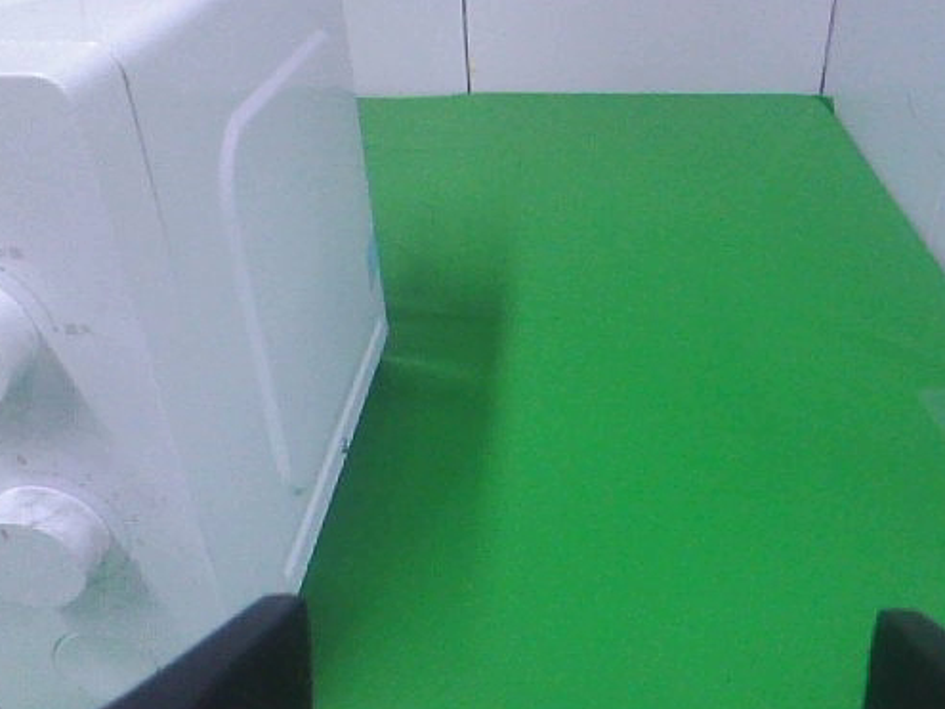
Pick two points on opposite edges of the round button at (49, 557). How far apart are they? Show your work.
Physical span ≈ 3.8 cm
Edge pixels: (49, 488), (49, 606)
Span in the image = 606 - 488 = 118 px
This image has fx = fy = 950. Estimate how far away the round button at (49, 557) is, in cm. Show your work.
Distance from the camera = focal length · physical span / span in the image = 950 · 3.8 / 118 = 30.6 cm
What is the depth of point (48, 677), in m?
0.34
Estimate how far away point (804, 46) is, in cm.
95.6
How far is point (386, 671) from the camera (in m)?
0.39
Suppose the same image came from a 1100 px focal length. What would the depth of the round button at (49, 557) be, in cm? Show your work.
Distance from the camera = focal length · physical span / span in the image = 1100 · 3.8 / 118 = 35.4 cm
